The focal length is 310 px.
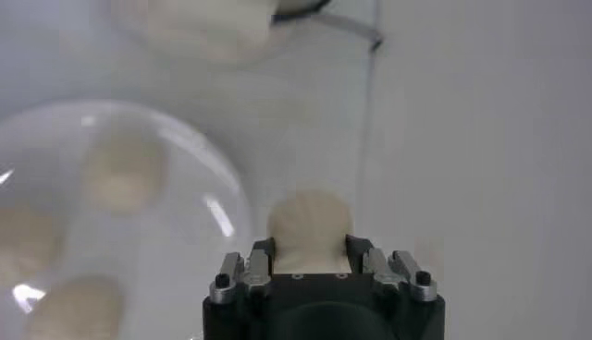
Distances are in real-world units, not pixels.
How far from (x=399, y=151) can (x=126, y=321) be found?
491 millimetres

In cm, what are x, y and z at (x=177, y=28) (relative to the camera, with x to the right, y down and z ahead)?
(-15.5, -18.9, 38.7)

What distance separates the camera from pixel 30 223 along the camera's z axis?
1.016 ft

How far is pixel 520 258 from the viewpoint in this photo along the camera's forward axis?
639 mm

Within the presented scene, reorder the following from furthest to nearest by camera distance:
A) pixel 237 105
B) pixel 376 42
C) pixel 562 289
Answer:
pixel 562 289
pixel 376 42
pixel 237 105

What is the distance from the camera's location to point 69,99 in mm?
334

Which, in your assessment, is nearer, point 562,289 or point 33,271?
point 33,271

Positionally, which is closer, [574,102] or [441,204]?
[441,204]

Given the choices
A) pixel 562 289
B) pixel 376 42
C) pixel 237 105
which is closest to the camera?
pixel 237 105

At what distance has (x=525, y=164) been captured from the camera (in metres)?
0.73

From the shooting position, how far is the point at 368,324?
12.6cm

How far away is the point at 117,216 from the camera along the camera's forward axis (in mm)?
348

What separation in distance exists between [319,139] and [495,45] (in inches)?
19.16

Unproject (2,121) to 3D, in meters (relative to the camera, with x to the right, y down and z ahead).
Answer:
(-0.299, -0.055, 0.305)

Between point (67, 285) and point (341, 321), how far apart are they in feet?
1.10

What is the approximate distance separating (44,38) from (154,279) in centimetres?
29.4

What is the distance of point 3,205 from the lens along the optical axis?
300mm

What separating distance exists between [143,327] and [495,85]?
78.9 centimetres

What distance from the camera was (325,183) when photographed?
1.617 feet

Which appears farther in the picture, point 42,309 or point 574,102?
point 574,102

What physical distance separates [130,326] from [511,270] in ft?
2.25

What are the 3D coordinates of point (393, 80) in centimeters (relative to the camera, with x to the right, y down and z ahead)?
(17.7, -17.6, 56.5)

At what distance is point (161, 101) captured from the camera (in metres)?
0.38
